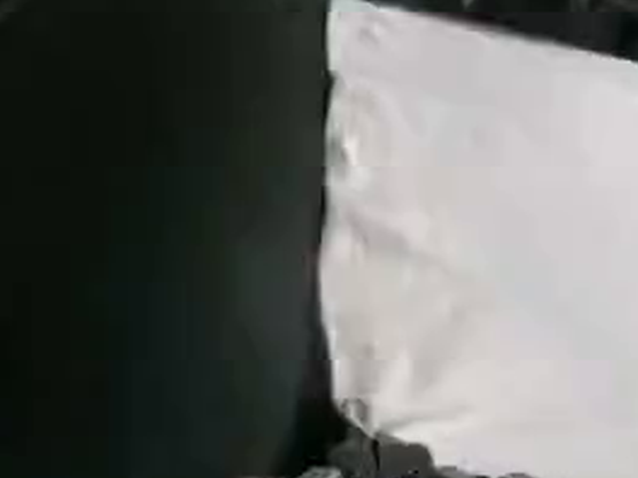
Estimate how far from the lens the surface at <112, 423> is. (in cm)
24.6 cm
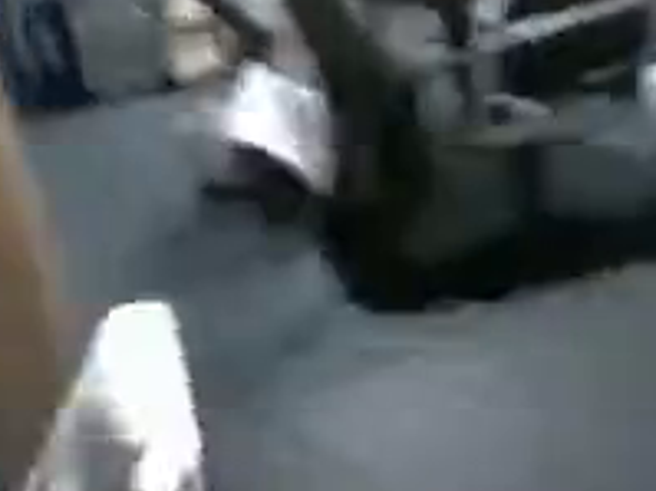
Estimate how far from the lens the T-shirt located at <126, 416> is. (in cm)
23.3 cm
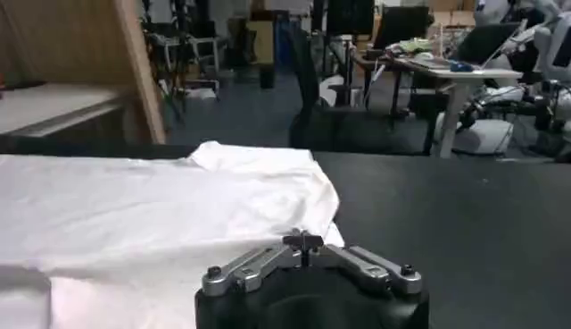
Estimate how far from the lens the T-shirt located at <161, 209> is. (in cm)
34.7 cm
